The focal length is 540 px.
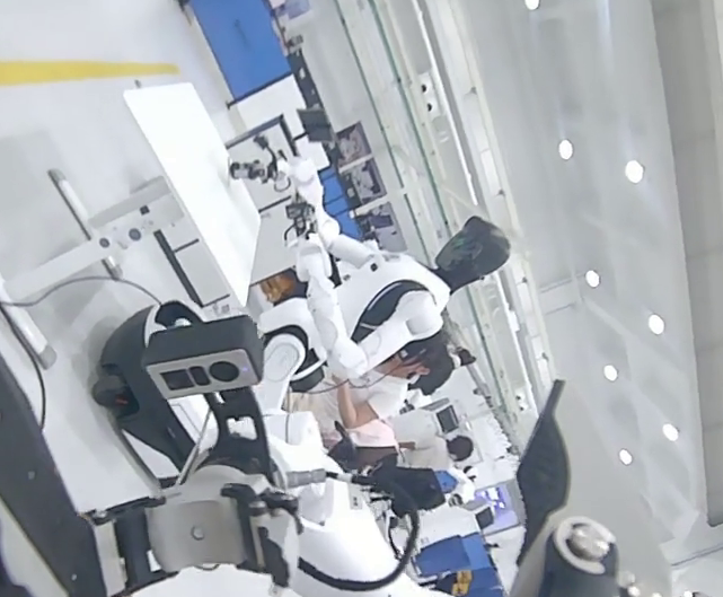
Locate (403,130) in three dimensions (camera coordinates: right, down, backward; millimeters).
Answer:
(473, -1970, -6717)

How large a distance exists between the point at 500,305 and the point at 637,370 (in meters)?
1.96

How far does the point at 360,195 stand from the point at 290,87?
1.48 m

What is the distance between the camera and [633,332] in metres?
7.04

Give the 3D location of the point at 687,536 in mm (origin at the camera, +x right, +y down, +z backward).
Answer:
(4068, 2977, -6915)

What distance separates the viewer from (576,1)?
19.389 feet

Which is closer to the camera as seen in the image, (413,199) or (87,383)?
(87,383)

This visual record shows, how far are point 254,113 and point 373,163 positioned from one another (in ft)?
5.01

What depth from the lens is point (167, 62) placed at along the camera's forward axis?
448.8 cm

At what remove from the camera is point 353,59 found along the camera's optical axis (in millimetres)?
6500

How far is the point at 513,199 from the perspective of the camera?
22.636 ft

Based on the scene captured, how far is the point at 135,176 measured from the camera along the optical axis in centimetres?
292.2

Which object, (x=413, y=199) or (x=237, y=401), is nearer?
(x=237, y=401)

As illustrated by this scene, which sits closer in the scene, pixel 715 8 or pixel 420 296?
pixel 420 296

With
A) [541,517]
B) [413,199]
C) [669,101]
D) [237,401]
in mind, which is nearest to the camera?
[541,517]

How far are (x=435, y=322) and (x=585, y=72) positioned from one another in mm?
5541

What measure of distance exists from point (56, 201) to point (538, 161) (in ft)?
19.43

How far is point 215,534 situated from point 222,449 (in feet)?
0.25

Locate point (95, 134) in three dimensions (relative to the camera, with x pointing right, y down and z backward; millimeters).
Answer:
(-1332, -837, -2626)

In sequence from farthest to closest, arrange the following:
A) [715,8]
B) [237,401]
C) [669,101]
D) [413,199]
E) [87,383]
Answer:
[413,199] → [669,101] → [715,8] → [87,383] → [237,401]

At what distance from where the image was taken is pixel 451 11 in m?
6.25

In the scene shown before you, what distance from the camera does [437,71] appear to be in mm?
6460

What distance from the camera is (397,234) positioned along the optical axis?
691.7cm
